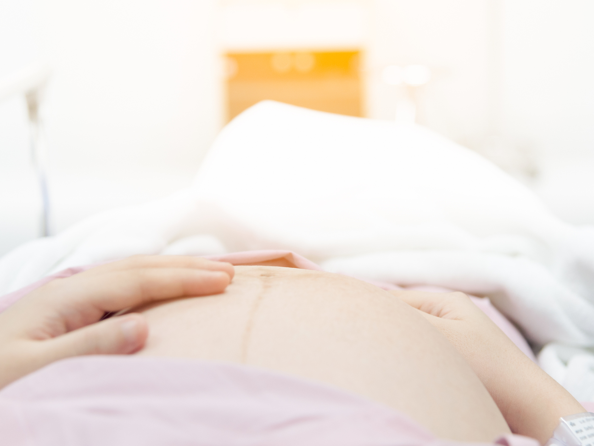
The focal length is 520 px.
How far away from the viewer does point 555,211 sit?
1.78 m

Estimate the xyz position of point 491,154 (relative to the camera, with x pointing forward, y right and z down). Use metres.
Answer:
(2.85, 1.07, -0.37)

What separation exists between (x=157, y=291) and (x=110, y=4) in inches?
164

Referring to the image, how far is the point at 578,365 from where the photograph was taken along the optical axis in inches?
24.2

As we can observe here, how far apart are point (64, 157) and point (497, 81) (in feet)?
11.5

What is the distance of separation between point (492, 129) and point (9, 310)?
14.0 ft

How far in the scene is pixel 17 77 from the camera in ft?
3.28

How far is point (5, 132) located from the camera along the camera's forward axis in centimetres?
402

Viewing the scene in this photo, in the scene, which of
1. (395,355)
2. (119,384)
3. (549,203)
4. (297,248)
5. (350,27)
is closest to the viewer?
(119,384)

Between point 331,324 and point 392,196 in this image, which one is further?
point 392,196

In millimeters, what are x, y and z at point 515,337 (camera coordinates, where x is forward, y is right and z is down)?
(644, 272, 143)

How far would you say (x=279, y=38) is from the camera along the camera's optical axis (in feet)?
12.3

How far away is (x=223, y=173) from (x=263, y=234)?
0.19 meters

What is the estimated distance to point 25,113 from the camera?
3.93 metres

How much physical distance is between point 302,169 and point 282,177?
0.04 m

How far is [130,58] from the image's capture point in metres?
4.04

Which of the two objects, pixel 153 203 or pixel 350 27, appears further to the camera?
pixel 350 27

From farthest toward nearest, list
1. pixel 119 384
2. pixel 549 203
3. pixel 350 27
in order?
pixel 350 27 → pixel 549 203 → pixel 119 384

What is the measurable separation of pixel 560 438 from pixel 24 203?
215 centimetres

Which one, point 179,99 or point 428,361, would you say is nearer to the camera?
point 428,361

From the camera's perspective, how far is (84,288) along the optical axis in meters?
0.39

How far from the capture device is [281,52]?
3844mm

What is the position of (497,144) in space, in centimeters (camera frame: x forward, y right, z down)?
(299, 116, -45)
